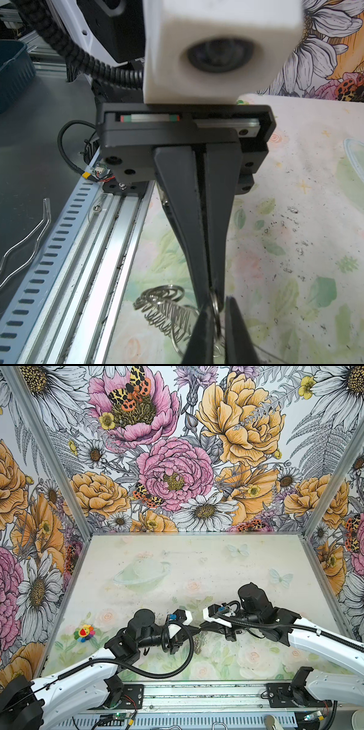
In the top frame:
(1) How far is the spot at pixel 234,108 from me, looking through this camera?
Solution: 12.2 centimeters
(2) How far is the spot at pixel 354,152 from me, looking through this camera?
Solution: 39.4 centimeters
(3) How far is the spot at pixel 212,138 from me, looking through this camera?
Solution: 11.2 centimeters
